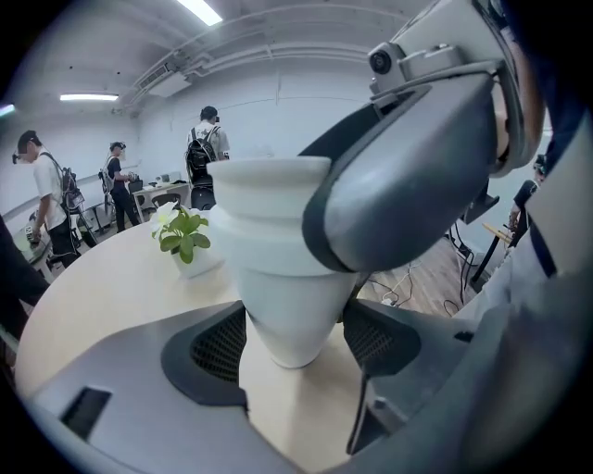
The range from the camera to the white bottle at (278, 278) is 48 mm.
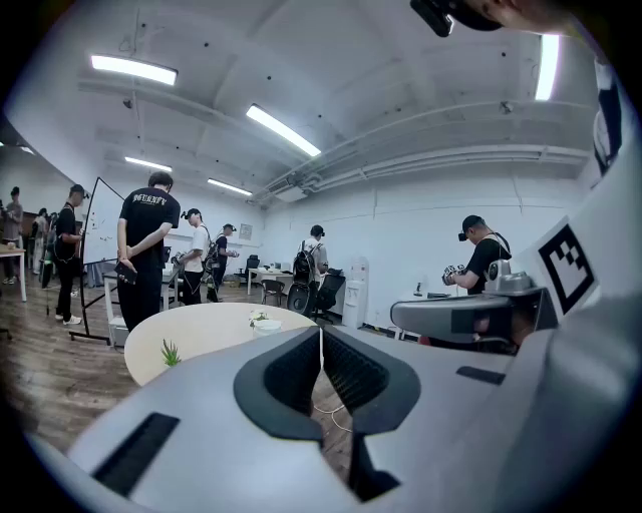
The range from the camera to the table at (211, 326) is 644 mm.
